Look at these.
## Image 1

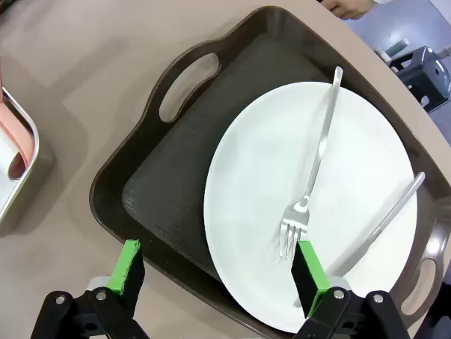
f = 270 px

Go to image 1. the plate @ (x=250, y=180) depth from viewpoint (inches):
9.5
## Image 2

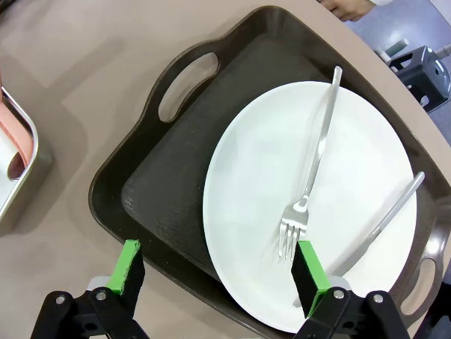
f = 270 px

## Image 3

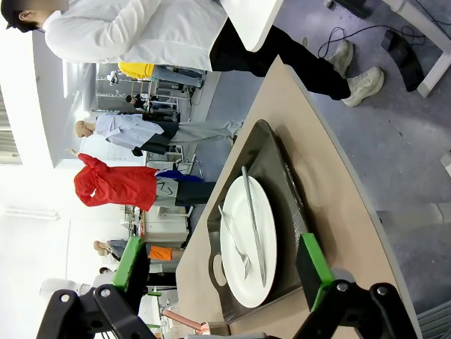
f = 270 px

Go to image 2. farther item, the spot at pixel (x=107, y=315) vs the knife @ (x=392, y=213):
knife @ (x=392, y=213)
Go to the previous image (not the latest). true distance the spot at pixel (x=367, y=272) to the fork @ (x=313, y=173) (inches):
5.0
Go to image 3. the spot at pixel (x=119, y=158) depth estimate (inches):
187.2
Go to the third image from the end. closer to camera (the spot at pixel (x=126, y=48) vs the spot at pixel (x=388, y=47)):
spot at pixel (x=126, y=48)
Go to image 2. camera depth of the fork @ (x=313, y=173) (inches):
10.0
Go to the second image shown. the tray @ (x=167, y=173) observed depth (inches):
9.6
